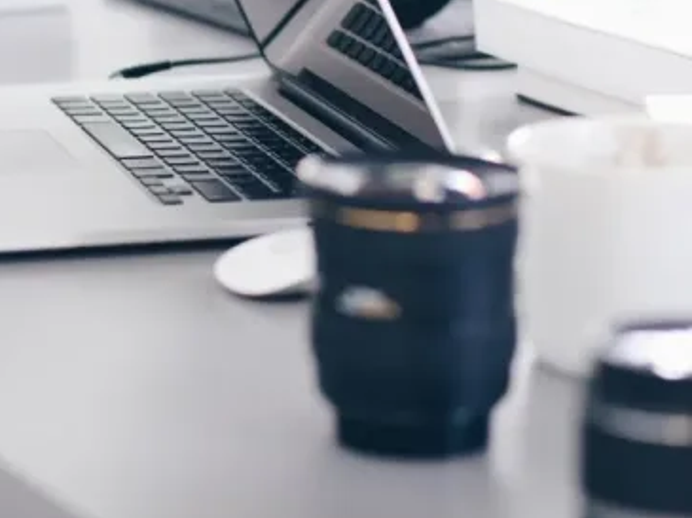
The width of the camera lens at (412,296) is 8 cm.
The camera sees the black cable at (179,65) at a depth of 195 cm.
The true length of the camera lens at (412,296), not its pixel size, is 13 cm.
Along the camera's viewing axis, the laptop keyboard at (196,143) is 168 cm out.
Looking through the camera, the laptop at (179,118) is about 175 cm away.
